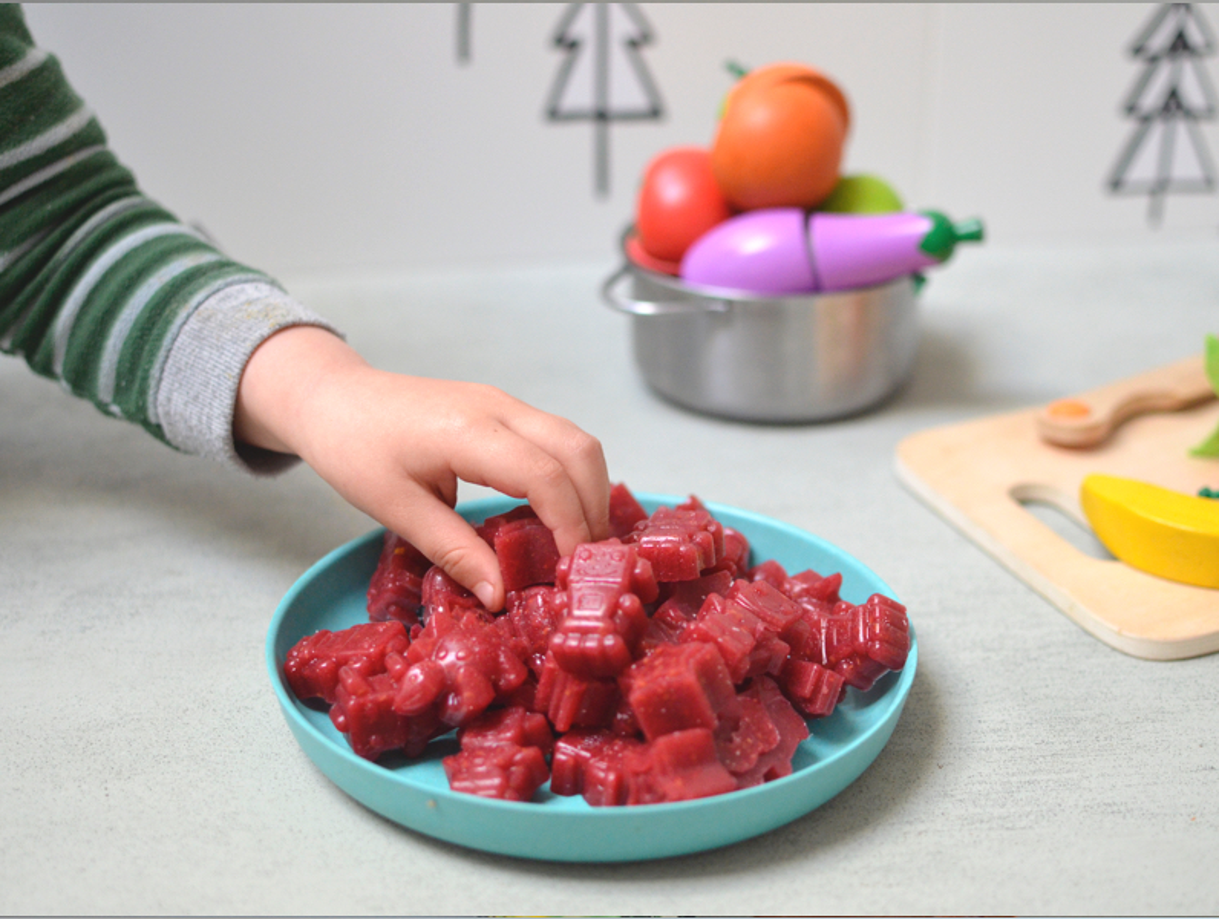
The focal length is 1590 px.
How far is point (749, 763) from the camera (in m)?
0.414
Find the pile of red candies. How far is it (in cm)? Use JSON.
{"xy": [602, 659], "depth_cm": 41.6}
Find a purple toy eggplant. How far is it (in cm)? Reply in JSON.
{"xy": [820, 250], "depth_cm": 59.3}
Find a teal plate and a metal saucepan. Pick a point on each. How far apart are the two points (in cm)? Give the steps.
Teal plate: at (556, 812), depth ≈ 39.4 cm
Metal saucepan: at (768, 345), depth ≈ 61.2 cm
Offset in the image plane ≈ 15.1 cm
Depth offset = 61.2 − 39.4 = 21.8 cm
Straight-line distance = √(offset in the image plane² + depth offset²) = √(15.1² + 21.8²) = 26.5 cm
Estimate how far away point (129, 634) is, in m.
0.497
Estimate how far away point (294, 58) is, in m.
0.807
